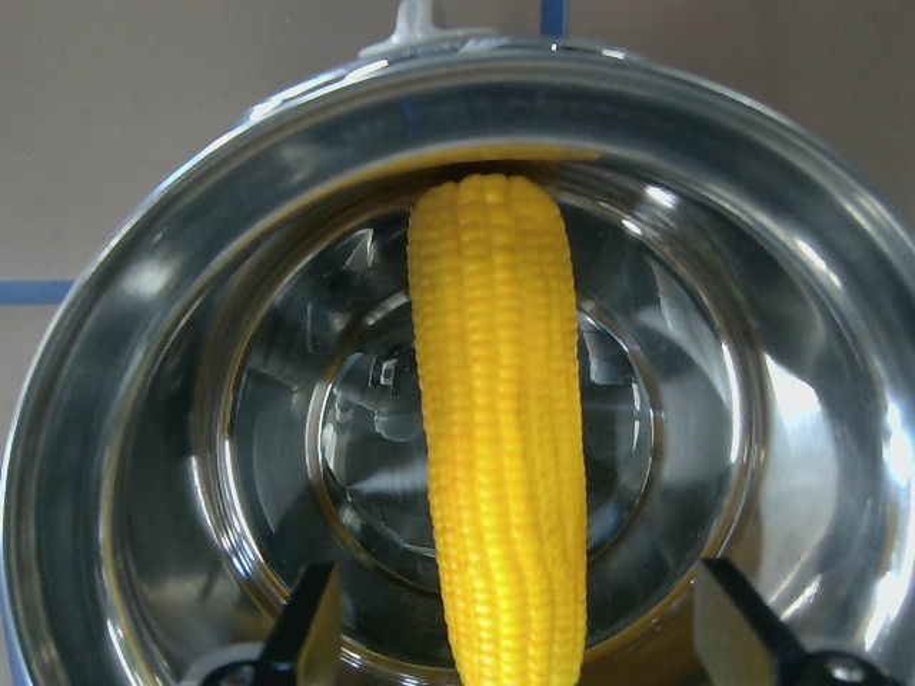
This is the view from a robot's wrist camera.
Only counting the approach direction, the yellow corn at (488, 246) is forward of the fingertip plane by 2 centimetres.
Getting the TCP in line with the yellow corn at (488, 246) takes 1 centimetre left and 8 centimetres up.
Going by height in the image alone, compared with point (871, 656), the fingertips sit higher.
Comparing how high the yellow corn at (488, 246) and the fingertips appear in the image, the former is higher.
